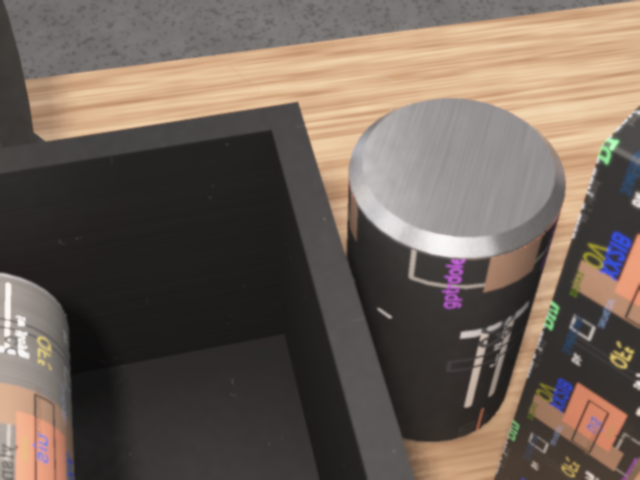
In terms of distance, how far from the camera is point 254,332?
38.2 centimetres

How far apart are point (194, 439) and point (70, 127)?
189 millimetres

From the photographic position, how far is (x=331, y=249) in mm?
266

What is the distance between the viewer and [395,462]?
22.5 centimetres

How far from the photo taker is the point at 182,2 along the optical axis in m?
1.854

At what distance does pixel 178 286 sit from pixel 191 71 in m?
0.182

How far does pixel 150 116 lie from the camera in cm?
47.3

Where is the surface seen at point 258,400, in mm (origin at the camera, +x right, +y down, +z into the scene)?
(-24, 63, 368)

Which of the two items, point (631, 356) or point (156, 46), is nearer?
point (631, 356)

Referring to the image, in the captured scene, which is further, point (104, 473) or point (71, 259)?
point (104, 473)

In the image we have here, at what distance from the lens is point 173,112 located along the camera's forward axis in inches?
18.70

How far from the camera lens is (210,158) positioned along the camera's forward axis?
30.0 centimetres

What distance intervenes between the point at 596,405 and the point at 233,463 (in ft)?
0.468

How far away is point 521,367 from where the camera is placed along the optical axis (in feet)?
1.248

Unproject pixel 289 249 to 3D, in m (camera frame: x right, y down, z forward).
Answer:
(-0.010, 0.003, 0.307)

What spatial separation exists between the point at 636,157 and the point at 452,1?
5.637 ft

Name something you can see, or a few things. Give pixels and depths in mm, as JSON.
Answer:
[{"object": "can", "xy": [450, 254], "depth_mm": 267}]

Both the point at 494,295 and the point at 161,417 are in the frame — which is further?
the point at 161,417
